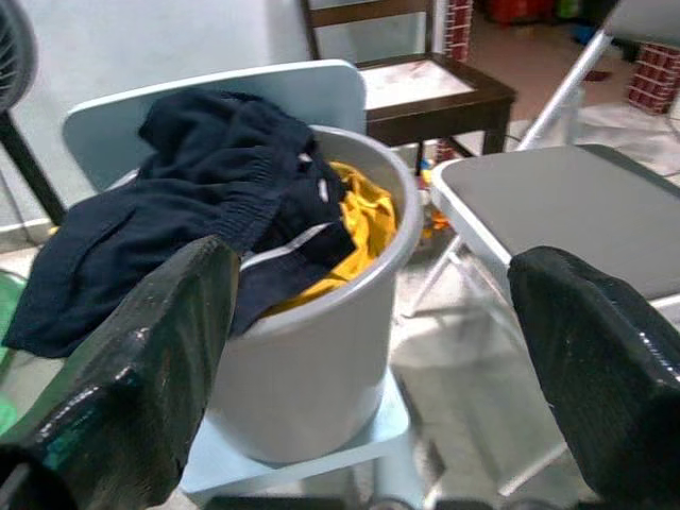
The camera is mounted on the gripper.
depth of point (647, 493) (inches): 2.5
point (386, 311) camera distance (inches): 15.7
point (196, 202) z distance from camera (inches): 13.7
point (540, 305)/point (635, 275) closer to camera: point (540, 305)
depth to point (455, 466) (inches): 30.9
point (326, 442) depth from viewpoint (inches): 19.9
